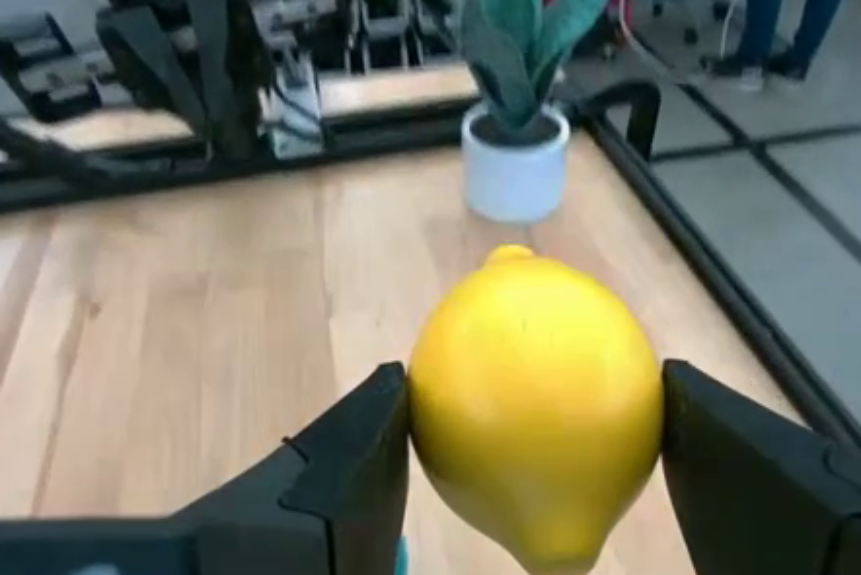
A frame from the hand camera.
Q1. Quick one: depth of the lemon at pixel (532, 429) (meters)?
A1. around 0.089m

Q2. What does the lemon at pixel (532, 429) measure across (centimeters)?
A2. around 4.2cm

